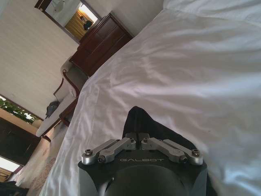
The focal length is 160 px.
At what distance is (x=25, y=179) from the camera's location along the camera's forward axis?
333.3cm

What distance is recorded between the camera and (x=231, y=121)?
1.073 ft

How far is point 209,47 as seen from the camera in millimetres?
518

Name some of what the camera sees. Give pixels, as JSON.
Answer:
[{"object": "black fabric", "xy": [140, 120]}]

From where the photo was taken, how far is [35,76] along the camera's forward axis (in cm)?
367.5

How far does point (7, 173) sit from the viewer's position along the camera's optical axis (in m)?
4.115

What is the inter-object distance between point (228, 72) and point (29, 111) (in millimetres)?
4767

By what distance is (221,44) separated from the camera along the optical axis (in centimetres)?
48.7

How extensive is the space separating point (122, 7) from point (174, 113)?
310.9 cm

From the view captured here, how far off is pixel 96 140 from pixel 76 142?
22.4cm

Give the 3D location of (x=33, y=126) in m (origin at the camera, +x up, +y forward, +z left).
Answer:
(-0.831, 4.955, 2.980)

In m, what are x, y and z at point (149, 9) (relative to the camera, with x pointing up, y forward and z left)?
(1.726, 3.029, -0.395)

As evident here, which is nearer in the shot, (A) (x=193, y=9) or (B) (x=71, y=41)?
(A) (x=193, y=9)

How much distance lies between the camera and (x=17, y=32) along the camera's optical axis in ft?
10.328

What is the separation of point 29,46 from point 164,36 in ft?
11.272

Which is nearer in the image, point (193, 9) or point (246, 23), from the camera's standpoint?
point (246, 23)

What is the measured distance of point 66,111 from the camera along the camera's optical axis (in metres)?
1.830

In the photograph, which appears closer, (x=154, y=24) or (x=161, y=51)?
(x=161, y=51)
